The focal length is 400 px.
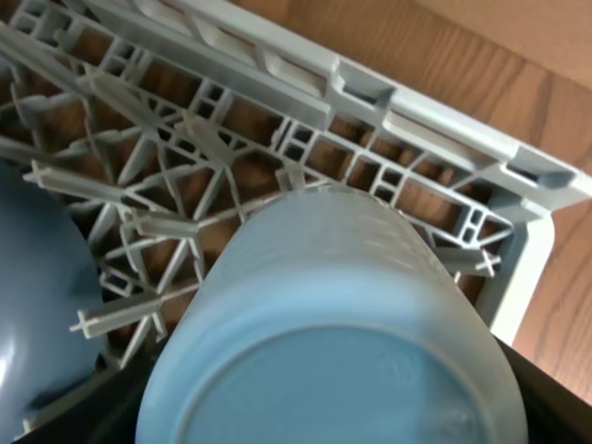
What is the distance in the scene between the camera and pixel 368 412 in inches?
2.59

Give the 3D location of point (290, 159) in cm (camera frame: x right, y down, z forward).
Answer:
(-0.3, -4.3, 27.6)

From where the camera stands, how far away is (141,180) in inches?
11.24

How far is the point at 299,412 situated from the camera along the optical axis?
0.217ft

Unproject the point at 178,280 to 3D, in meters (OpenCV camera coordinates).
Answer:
(-0.079, 0.040, 0.280)

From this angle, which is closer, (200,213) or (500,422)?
(500,422)

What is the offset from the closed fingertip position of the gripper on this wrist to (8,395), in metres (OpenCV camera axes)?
(-0.143, 0.047, 0.105)

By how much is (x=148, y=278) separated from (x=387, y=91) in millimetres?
195

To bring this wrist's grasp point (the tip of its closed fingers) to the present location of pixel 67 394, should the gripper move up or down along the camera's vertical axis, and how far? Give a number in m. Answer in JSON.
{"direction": "down", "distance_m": 0.058}

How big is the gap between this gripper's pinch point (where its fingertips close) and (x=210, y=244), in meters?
0.20

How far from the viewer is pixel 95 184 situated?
238mm

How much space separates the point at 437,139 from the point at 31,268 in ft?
0.71

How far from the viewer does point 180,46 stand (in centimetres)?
24.5

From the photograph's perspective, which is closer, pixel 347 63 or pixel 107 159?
pixel 347 63

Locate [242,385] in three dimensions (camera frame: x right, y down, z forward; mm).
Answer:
(-9, 27, 66)

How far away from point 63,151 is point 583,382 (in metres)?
0.40

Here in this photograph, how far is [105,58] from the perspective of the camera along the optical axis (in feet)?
0.93

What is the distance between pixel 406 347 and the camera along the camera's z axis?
64 millimetres

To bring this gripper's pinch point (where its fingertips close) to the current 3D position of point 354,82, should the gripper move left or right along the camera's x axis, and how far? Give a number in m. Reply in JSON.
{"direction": "right", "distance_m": 0.021}

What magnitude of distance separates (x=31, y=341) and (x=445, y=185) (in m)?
0.25

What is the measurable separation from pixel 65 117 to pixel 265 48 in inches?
6.65

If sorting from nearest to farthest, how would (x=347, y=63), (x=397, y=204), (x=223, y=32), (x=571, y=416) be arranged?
(x=571, y=416)
(x=347, y=63)
(x=223, y=32)
(x=397, y=204)

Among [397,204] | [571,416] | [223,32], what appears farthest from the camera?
[397,204]

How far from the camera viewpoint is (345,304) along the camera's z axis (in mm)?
64

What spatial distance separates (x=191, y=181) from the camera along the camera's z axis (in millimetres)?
286

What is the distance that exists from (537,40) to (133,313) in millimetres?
335

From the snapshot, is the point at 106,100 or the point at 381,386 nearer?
the point at 381,386
